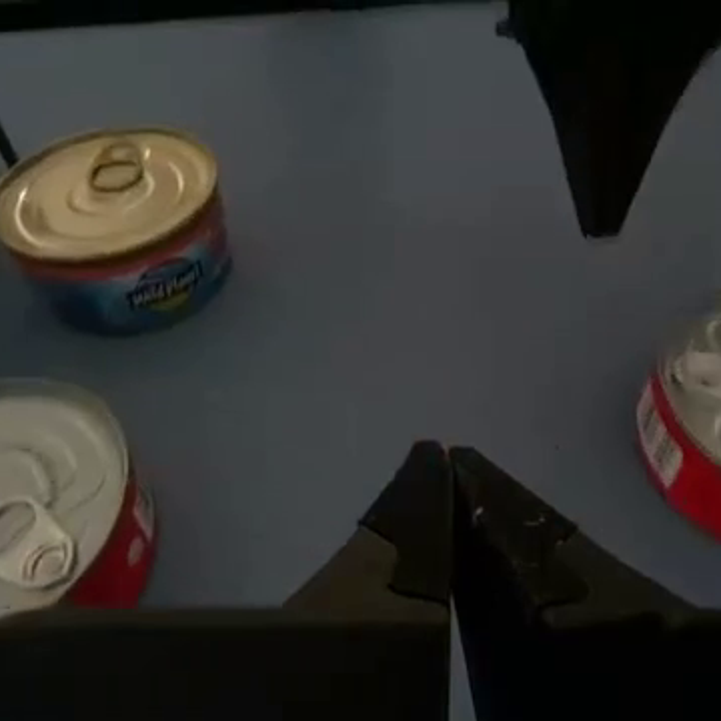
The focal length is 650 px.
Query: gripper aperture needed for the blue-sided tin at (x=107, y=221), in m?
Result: 0.075 m
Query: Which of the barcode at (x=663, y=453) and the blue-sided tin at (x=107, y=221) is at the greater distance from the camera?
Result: the blue-sided tin
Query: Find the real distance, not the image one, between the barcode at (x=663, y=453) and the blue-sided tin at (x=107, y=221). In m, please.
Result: 0.211 m
